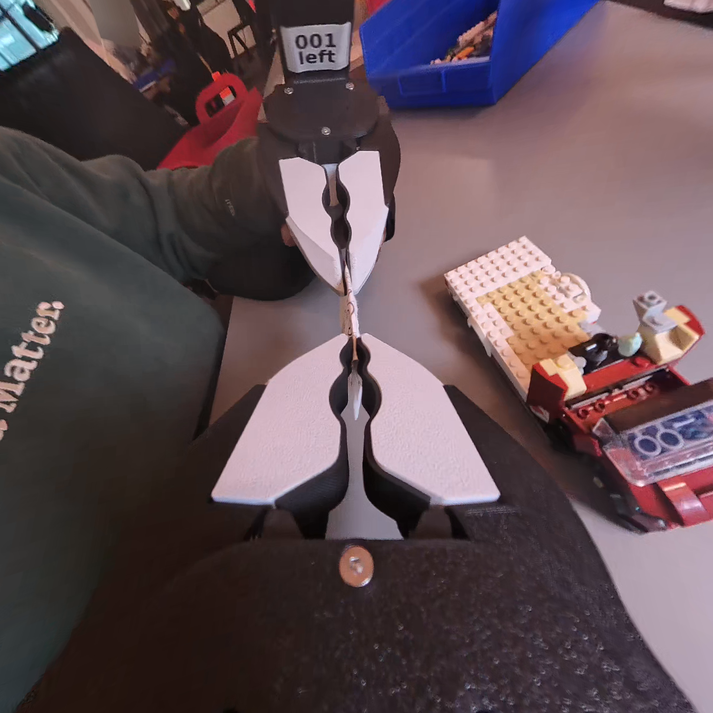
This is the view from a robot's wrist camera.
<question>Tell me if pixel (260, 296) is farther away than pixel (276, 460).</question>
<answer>Yes</answer>
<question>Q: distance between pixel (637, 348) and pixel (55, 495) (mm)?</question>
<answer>~317 mm</answer>
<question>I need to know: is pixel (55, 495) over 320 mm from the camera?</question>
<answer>No</answer>
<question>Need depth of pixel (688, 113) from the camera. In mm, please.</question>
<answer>~255 mm</answer>
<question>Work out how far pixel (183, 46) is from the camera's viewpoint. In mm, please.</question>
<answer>~3129 mm</answer>
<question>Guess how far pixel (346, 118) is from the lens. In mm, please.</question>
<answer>~190 mm</answer>
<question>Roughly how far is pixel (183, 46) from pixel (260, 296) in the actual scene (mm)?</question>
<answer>~4557 mm</answer>
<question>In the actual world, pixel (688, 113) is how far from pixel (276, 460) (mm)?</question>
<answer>~422 mm</answer>
